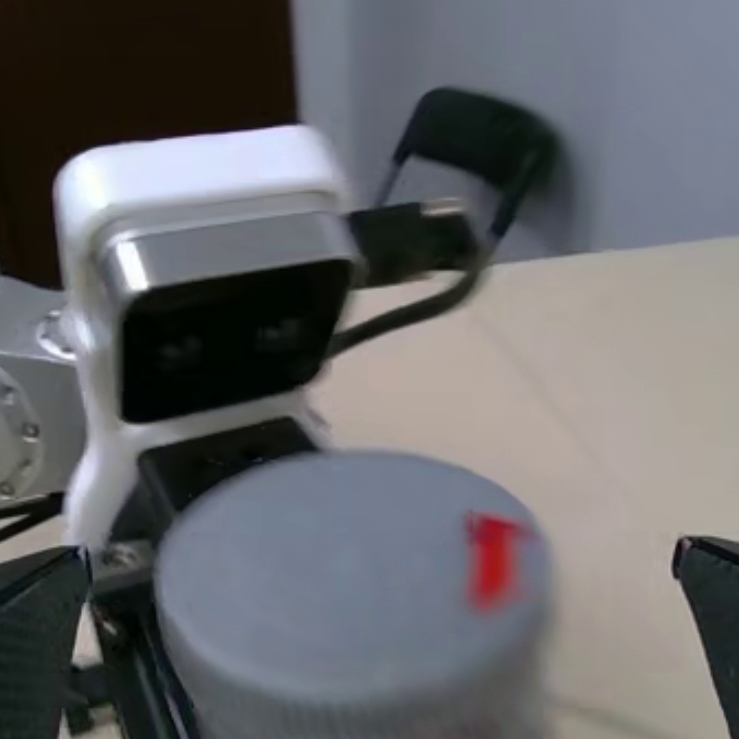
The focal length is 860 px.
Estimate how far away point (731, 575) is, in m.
0.092
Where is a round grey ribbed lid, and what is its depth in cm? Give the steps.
Position in the image: (324, 619)
Endpoints: (157, 599), (548, 592)
Size in pixels = √((548 - 157)² + (599 - 592)²) = 391 px
Actual size ≈ 4.4 cm
Depth = focal length × actual size / size in pixels = 860 × 4.4 / 391 = 9.7 cm
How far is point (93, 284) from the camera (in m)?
0.137
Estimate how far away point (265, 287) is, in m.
0.139
